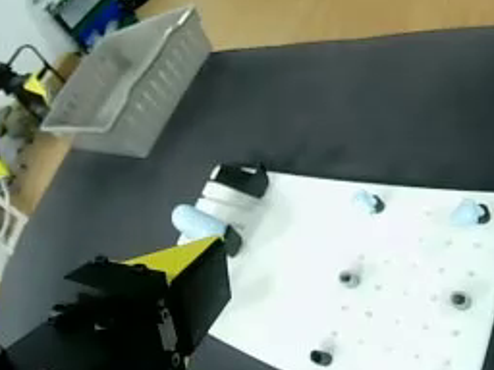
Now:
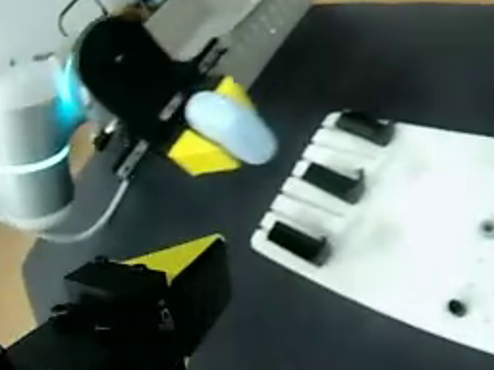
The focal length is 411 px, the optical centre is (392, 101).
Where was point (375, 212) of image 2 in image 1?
[251, 266]
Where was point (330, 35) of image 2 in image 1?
[223, 84]
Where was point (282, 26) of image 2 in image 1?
[180, 79]
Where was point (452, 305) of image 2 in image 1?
[317, 355]
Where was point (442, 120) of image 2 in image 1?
[314, 166]
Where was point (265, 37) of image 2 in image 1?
[164, 93]
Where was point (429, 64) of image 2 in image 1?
[305, 108]
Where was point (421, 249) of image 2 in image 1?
[292, 300]
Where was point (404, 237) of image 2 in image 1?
[277, 289]
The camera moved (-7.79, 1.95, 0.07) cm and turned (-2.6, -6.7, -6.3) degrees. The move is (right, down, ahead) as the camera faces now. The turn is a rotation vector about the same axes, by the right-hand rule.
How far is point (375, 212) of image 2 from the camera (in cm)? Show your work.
Match in image 1: (251, 266)
Lens distortion: too large to triangulate
Depth ≈ 32.1 cm
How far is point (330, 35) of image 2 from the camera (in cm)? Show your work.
Match in image 1: (223, 84)
Lens distortion: too large to triangulate
Depth ≈ 53.4 cm
